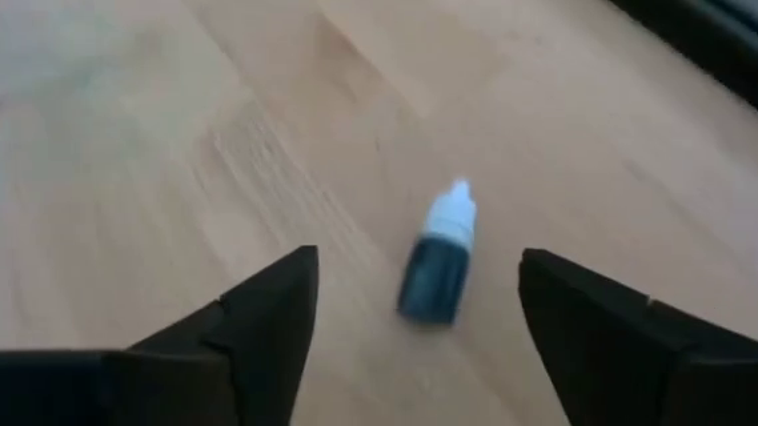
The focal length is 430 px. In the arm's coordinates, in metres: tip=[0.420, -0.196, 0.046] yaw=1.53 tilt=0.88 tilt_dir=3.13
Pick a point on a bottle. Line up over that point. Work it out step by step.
Bottle: pixel (436, 270)
Going straight down, the gripper lands at: (412, 296)
Offset right in the image ~ 0.008 m
Offset up in the image ~ 0.008 m
Image right, in the arm's axes = (cos(yaw), sin(yaw)) = (cos(1.53), sin(1.53)) = (0.041, 0.999)
Image up, in the arm's axes = (-sin(yaw), cos(yaw)) = (-0.999, 0.041)
Move = offset right * image right + offset up * image up = 0.008 * (0.041, 0.999) + 0.008 * (-0.999, 0.041) = (-0.008, 0.008) m
New position = tip + move = (0.420, -0.196) + (-0.008, 0.008) = (0.412, -0.188) m
Length of the move = sqrt((-0.008)**2 + 0.008**2) = 0.011 m
Lined up to begin with (within 0.02 m)? 0.011 < 0.02, so yes
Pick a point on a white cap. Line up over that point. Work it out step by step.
White cap: pixel (450, 217)
Going straight down, the gripper lands at: (412, 296)
Offset right in the image ~ 0.014 m
Offset up in the image ~ 0.028 m
Image right, in the arm's axes = (cos(yaw), sin(yaw)) = (cos(1.53), sin(1.53)) = (0.041, 0.999)
Image up, in the arm's axes = (-sin(yaw), cos(yaw)) = (-0.999, 0.041)
Move = offset right * image right + offset up * image up = 0.014 * (0.041, 0.999) + 0.028 * (-0.999, 0.041) = (-0.027, 0.015) m
New position = tip + move = (0.420, -0.196) + (-0.027, 0.015) = (0.393, -0.181) m
Length of the move = sqrt((-0.027)**2 + 0.015**2) = 0.031 m
Lined up to begin with (within 0.02 m)? 0.031 >= 0.02, so no
